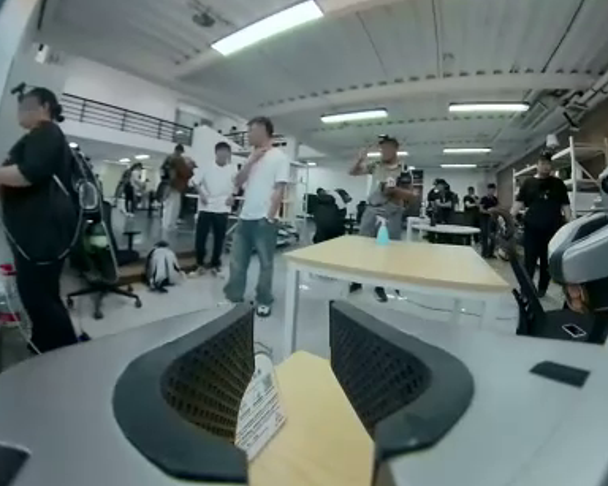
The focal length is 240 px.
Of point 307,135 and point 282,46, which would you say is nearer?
point 282,46

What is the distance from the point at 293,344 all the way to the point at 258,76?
11.097 ft

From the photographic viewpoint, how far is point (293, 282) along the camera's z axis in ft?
4.030

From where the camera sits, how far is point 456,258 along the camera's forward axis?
1.246 m

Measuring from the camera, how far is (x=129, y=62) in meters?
1.989

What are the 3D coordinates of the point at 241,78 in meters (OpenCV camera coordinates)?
(-0.923, -2.398, 2.906)

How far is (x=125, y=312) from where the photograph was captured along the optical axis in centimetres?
170.9

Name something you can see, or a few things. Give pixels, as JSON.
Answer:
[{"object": "card stand", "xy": [257, 398]}]

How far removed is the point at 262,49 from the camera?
7.304 ft

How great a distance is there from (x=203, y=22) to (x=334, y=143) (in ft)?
13.961

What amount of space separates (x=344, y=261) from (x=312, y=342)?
36.21 inches

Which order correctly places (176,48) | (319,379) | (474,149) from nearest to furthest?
(319,379) → (176,48) → (474,149)

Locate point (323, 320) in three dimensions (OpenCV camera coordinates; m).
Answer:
(0.174, 0.682, 2.125)

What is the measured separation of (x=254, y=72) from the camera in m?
2.732

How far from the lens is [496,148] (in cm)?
464.9

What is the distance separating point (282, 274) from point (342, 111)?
3.009 metres

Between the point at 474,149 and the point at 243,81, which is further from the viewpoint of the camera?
the point at 474,149

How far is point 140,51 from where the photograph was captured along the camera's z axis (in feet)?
6.550
